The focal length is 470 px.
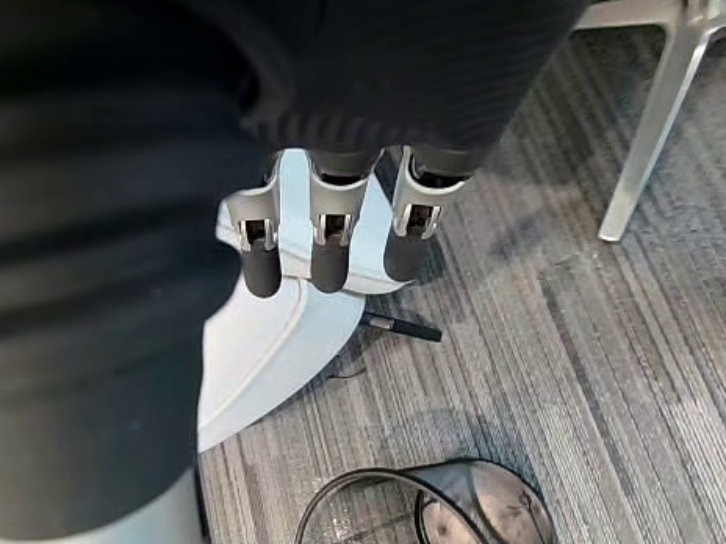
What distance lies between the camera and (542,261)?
616mm

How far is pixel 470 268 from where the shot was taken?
2.187ft

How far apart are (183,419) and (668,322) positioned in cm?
58.5

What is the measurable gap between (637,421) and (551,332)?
0.414 feet

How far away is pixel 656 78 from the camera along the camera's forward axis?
1.841ft

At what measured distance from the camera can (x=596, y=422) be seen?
55.5 centimetres

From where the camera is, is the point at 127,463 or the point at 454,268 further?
the point at 454,268

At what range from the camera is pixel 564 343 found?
1.924 ft

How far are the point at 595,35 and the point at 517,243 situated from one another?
256mm

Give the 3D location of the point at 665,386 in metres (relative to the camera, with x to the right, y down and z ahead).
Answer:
(0.312, 0.122, 0.529)

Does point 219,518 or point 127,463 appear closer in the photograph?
point 127,463

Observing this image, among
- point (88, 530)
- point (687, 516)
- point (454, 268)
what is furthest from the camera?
point (454, 268)

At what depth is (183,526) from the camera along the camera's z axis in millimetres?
68

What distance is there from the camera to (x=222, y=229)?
15.5cm

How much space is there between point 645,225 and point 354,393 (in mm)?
440

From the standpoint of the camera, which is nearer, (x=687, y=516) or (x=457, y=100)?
(x=457, y=100)

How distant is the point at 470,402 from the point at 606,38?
18.36 inches

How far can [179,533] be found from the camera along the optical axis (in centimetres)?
6.6

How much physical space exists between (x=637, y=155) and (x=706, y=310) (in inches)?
6.86

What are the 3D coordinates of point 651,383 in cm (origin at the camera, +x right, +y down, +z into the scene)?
(30.2, 12.0, 53.6)

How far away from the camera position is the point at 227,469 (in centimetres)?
88.6

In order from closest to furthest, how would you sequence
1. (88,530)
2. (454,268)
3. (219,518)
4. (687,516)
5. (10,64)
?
1. (10,64)
2. (88,530)
3. (687,516)
4. (454,268)
5. (219,518)

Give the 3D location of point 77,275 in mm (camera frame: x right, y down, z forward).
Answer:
(-29, 0, 45)
